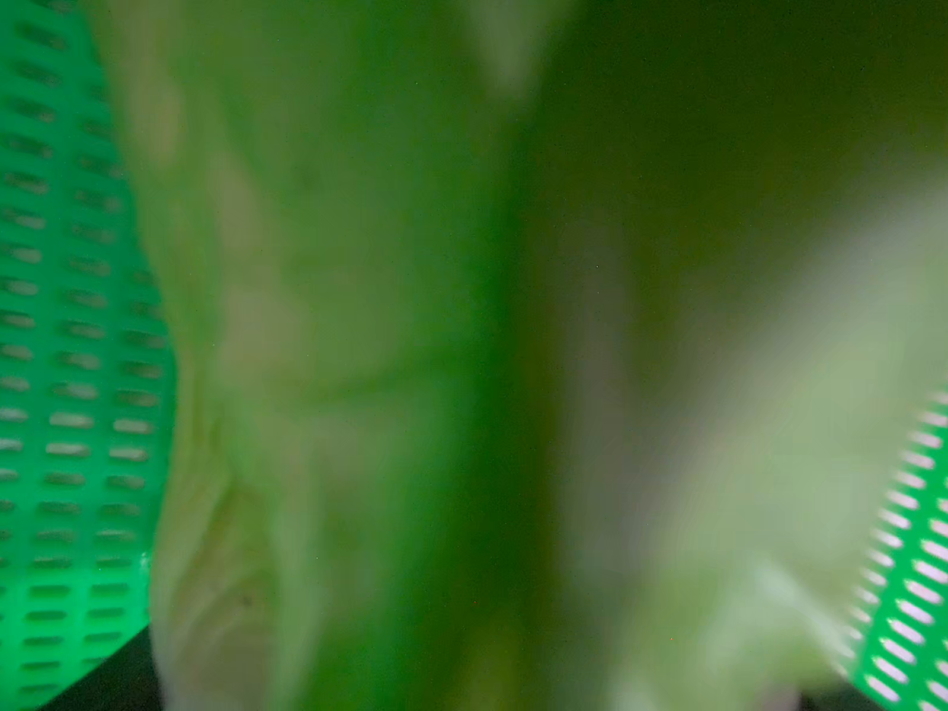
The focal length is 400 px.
How far is the fingertip position from the green perforated basket at pixel (26, 356) in centimeters?
Answer:
10 centimeters
